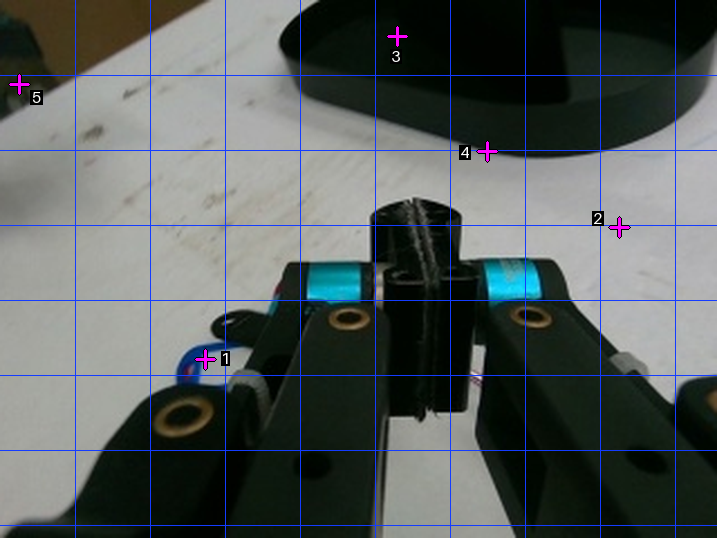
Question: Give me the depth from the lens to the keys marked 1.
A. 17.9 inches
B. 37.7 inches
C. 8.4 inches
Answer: C

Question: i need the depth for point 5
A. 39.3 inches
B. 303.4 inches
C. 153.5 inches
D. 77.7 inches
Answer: D

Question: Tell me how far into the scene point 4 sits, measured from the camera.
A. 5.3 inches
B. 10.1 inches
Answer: B

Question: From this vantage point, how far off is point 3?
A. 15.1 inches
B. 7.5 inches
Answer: A

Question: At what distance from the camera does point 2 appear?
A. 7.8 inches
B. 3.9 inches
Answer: A

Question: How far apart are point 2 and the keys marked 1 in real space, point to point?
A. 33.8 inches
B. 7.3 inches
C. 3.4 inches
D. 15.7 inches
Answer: B

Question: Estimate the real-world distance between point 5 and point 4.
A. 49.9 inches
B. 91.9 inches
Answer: B

